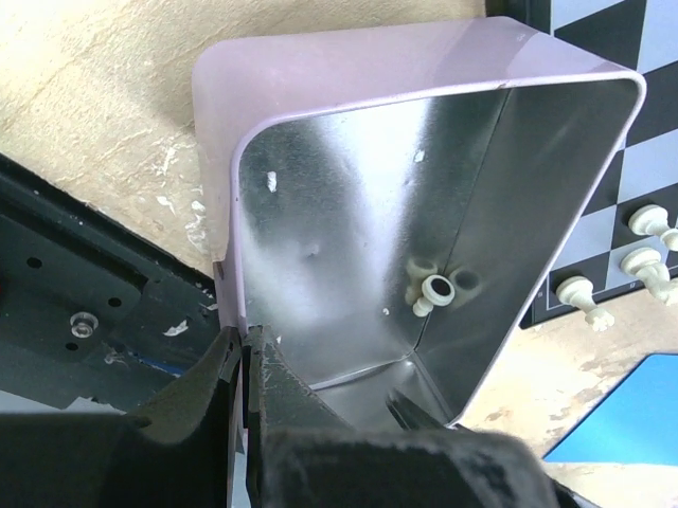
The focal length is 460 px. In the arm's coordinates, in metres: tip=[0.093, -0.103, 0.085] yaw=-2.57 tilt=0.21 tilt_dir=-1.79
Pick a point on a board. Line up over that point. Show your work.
Board: pixel (653, 36)
Spot straight below the gripper: (238, 254)
Gap right in the picture ≈ 0.154 m
Gap up in the picture ≈ 0.073 m
Picture right, in the arm's axes = (cos(yaw), sin(yaw)) = (cos(-2.57), sin(-2.57)) = (-0.841, -0.541)
Picture up, in the arm's axes = (-sin(yaw), cos(yaw)) = (0.541, -0.841)
Move = gap right × picture right + gap up × picture up = 0.154 × (-0.841, -0.541) + 0.073 × (0.541, -0.841) = (-0.090, -0.145) m
Target = tip + move = (0.093, -0.103) + (-0.090, -0.145) = (0.003, -0.248) m
Distance to move = √((-0.090)² + (-0.145)²) = 0.171 m
Already lined up (within 0.02 m)? 0.171 ≥ 0.02, so no
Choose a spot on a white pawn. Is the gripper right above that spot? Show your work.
White pawn: pixel (575, 290)
Spot straight below the gripper: (238, 254)
Gap right in the picture ≈ 0.178 m
Gap up in the picture ≈ -0.052 m
Picture right, in the arm's axes = (cos(yaw), sin(yaw)) = (cos(-2.57), sin(-2.57)) = (-0.841, -0.541)
Picture up, in the arm's axes = (-sin(yaw), cos(yaw)) = (0.541, -0.841)
Move = gap right × picture right + gap up × picture up = 0.178 × (-0.841, -0.541) + (-0.052) × (0.541, -0.841) = (-0.178, -0.053) m
Target = tip + move = (0.093, -0.103) + (-0.178, -0.053) = (-0.085, -0.156) m
Distance to move = √((-0.178)² + (-0.053)²) = 0.186 m
Lined up (within 0.02 m)? 0.186 ≥ 0.02, so no
